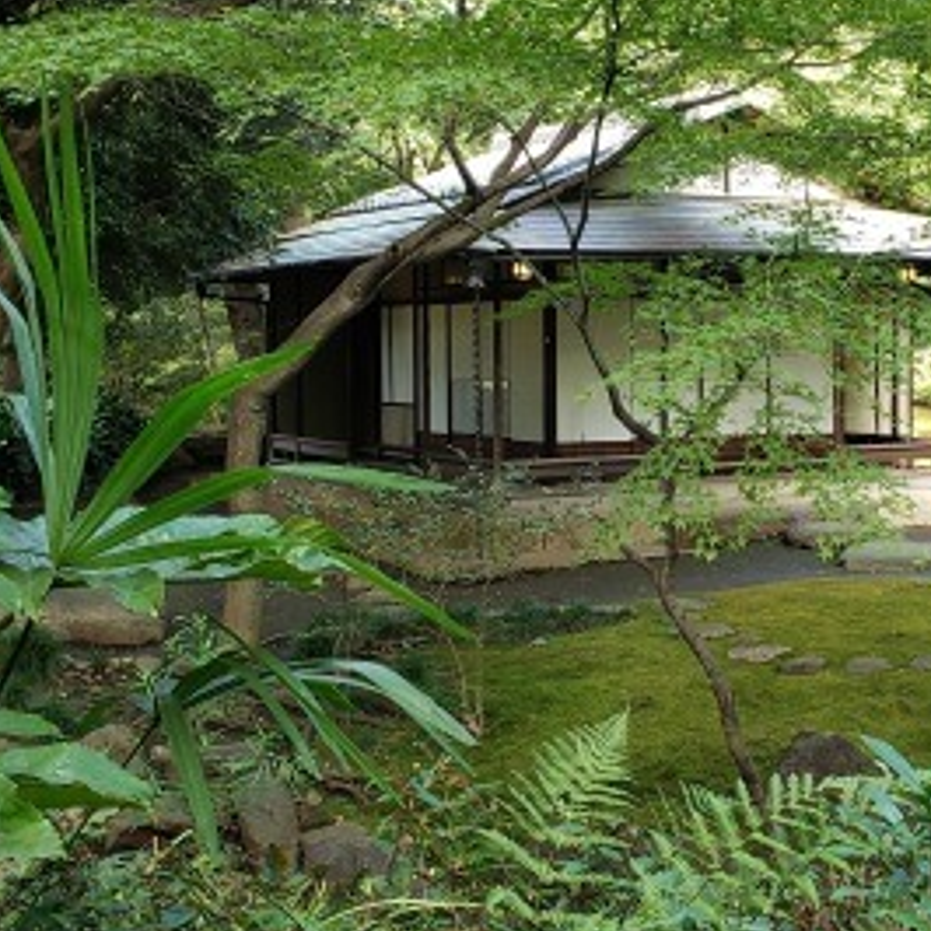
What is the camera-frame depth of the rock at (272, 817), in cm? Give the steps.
Opposite edges: (275, 778), (275, 869)
Real span across the line of sight ~ 32.3 cm
Span in pixels = 869 - 778 = 91 px
Focal length ~ 1360 px
Depth = focal length * real span / span in pixels = 1360 * 32.3 / 91 = 482.7 cm
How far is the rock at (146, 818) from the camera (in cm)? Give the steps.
Opposite edges: (101, 840), (188, 810)
Real span across the line of sight ~ 28.3 cm
Span in pixels = sqrt((188 - 101)**2 + (840 - 810)**2) = 92 px
Depth = focal length * real span / span in pixels = 1360 * 28.3 / 92 = 418.3 cm
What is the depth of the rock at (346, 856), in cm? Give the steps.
Opposite edges: (299, 856), (393, 856)
Real span across the line of sight ~ 32.5 cm
Span in pixels = 393 - 299 = 94 px
Depth = focal length * real span / span in pixels = 1360 * 32.5 / 94 = 470.2 cm
